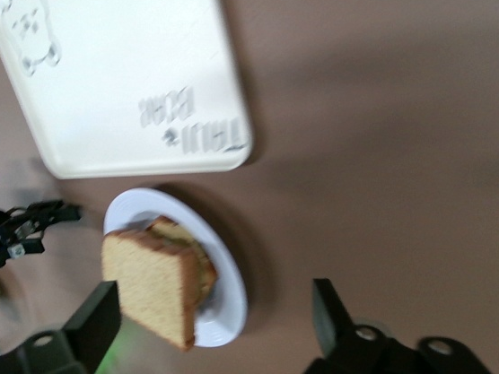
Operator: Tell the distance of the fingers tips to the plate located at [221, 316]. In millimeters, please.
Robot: 269 millimeters from the fingertips.
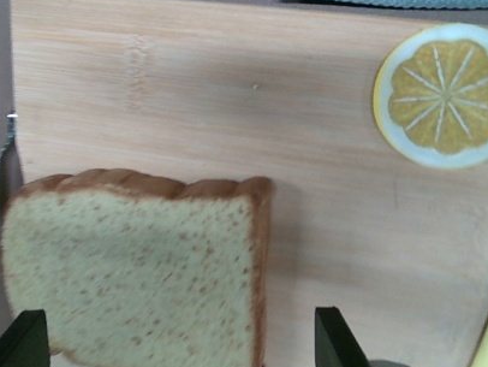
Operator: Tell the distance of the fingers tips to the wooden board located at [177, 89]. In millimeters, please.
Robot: 102 millimeters from the fingertips.
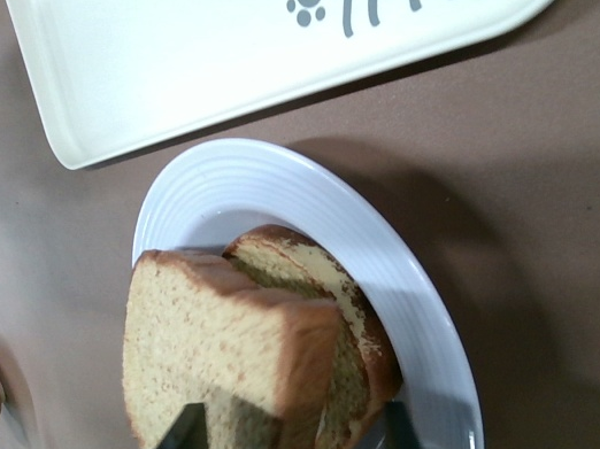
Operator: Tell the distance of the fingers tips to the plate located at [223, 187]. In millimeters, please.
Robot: 104 millimeters from the fingertips.
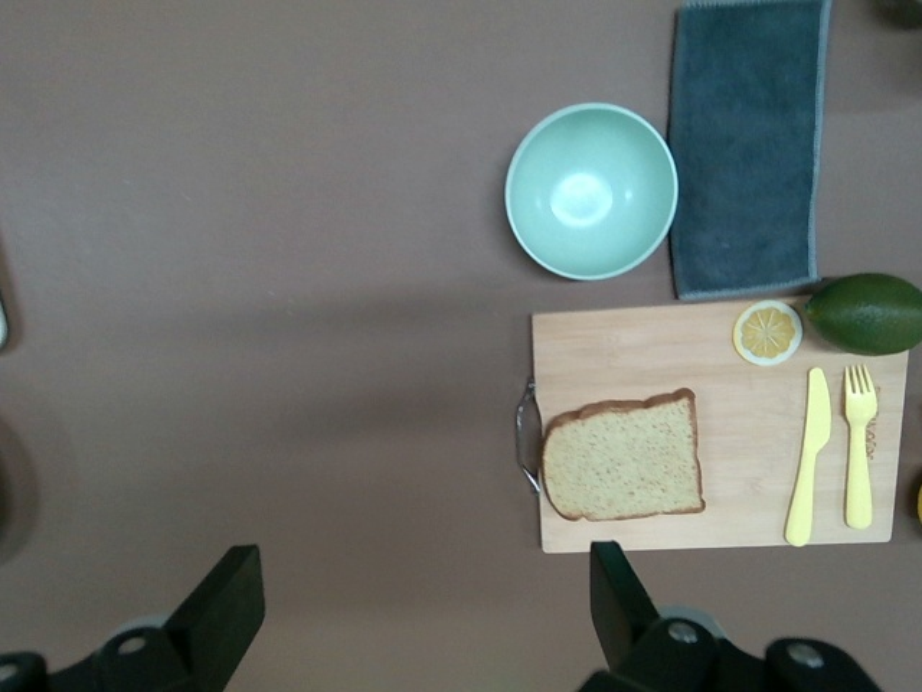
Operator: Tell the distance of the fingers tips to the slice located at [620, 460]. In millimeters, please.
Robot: 383 millimeters from the fingertips.
